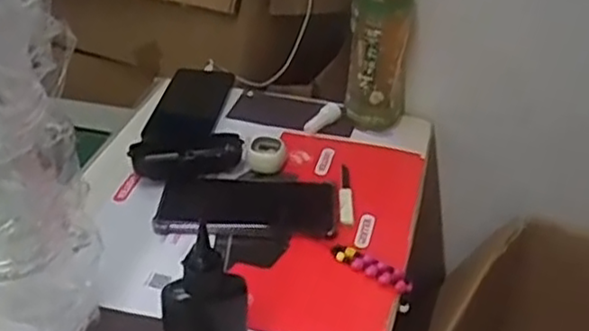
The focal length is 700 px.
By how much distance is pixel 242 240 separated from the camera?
2.134 feet

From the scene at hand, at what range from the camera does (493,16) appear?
2.093 ft

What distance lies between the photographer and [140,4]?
101.7cm

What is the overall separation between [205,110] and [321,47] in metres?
0.221

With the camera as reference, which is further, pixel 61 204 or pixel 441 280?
pixel 441 280

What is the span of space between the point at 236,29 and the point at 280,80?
0.146m

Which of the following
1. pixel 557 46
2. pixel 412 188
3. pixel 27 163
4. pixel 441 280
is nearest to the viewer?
pixel 27 163

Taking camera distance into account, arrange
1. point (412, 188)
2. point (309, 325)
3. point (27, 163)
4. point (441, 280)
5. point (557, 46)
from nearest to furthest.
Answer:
point (27, 163), point (309, 325), point (557, 46), point (412, 188), point (441, 280)

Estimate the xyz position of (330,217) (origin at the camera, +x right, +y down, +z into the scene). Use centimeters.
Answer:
(3.4, 4.9, 65.9)

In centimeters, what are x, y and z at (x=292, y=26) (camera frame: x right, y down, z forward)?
(-0.3, -19.9, 100.5)

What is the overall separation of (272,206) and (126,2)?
50.0 cm

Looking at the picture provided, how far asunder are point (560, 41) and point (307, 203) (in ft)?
0.930

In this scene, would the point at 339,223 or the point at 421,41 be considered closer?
the point at 339,223

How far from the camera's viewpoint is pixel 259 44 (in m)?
1.014

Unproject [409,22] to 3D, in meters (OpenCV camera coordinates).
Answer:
(0.122, -0.153, 0.737)

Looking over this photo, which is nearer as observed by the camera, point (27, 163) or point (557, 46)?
point (27, 163)

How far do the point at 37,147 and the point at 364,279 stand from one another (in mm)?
286

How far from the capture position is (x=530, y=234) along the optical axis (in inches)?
31.17

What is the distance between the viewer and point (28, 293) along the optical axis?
497 mm

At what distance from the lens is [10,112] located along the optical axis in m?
0.417

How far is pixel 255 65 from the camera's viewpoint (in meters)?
1.043

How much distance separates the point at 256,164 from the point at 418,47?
22.8 cm

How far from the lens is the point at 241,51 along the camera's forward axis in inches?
40.47
